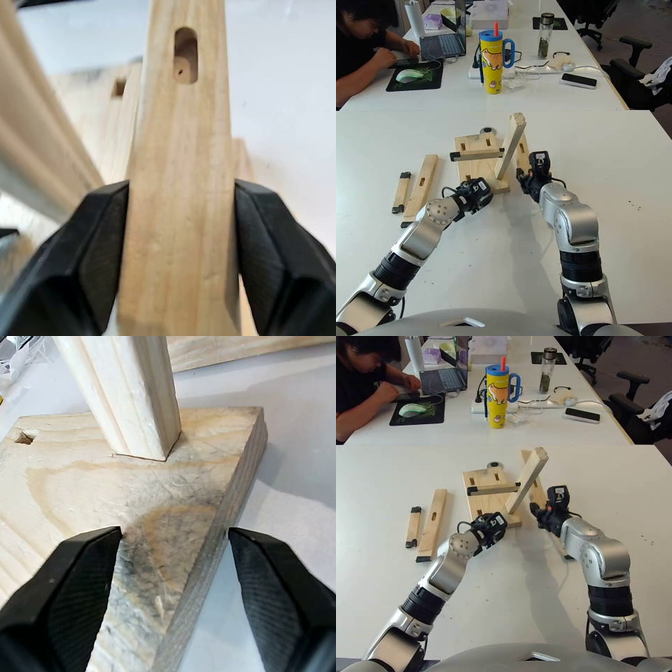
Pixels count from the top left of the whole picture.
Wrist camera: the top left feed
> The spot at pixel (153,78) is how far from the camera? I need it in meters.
0.101
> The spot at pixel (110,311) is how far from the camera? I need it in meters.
0.071
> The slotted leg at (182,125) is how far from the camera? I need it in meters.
0.095
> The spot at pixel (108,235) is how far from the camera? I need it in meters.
0.069
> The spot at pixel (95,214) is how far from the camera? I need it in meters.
0.068
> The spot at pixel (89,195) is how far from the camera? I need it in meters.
0.078
